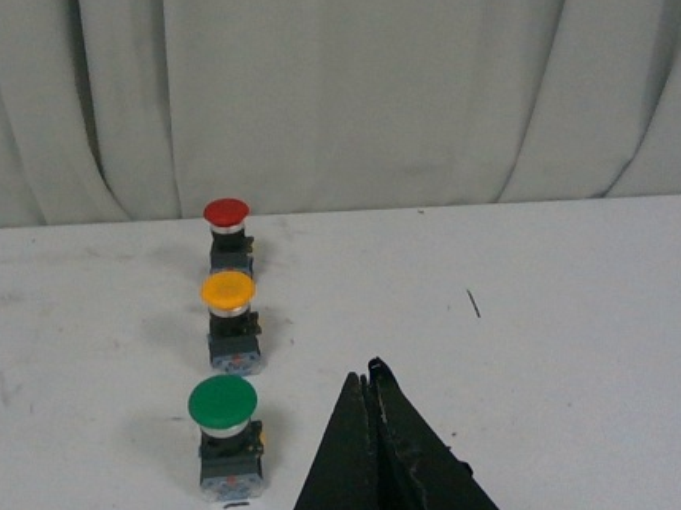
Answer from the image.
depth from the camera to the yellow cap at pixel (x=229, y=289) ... 43.5 cm
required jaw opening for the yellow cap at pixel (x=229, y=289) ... 3.6 cm
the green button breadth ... 3.6 cm
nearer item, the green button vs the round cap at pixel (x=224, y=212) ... the green button
